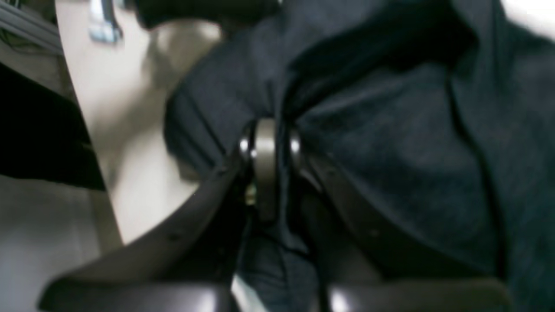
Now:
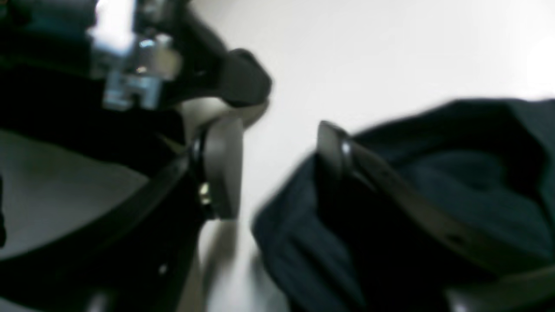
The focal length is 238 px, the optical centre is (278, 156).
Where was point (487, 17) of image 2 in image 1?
out of view
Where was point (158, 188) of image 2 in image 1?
on the gripper
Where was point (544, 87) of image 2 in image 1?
out of view
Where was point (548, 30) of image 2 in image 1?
out of view
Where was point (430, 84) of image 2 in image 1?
out of view
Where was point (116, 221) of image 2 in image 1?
on the gripper
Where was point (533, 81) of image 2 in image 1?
out of view
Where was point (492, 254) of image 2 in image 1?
on the gripper
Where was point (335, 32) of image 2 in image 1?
out of view
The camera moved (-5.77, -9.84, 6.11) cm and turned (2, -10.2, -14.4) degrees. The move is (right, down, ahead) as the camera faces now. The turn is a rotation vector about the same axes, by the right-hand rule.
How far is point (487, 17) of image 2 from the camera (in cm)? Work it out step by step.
Same point in image 1: out of view, so can't triangulate
Depth by eye ≈ 13.1 cm
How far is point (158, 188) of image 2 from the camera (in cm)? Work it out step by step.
Same point in image 1: it moves with the camera, so can't triangulate
Depth by eye ≈ 7.2 cm
